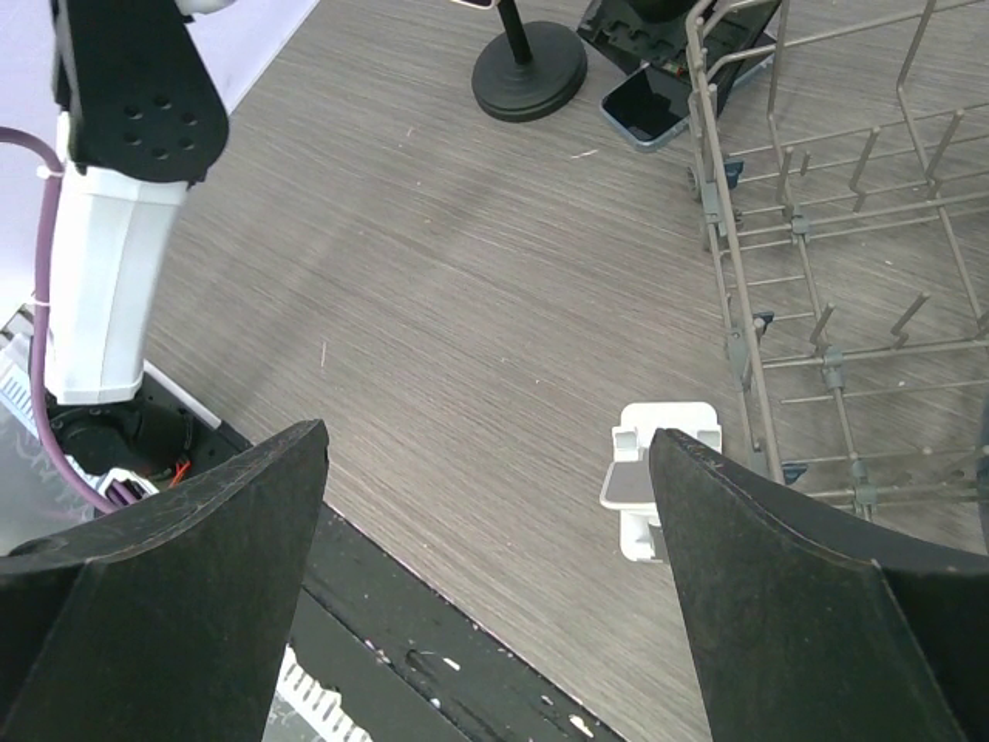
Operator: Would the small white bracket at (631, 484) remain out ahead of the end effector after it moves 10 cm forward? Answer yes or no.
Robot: No.
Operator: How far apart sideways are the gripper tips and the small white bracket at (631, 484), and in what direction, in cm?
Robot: right by 7.6
